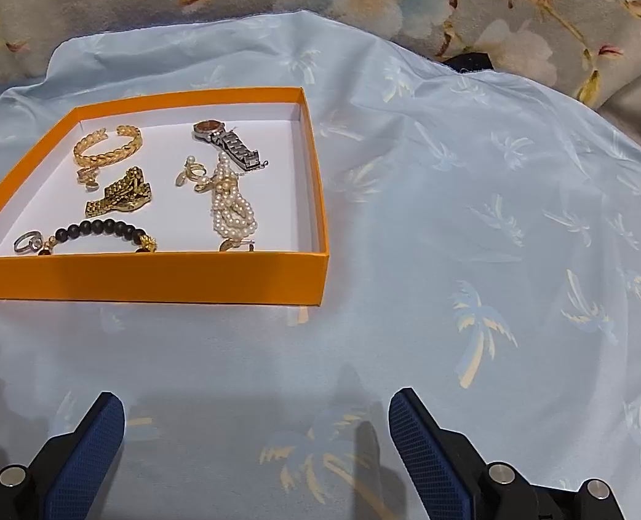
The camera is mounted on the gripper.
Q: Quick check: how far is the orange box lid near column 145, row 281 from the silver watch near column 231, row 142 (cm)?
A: around 14.4 cm
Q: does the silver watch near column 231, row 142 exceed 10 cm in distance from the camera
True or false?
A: true
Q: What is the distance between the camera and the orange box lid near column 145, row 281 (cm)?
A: around 15.0 cm
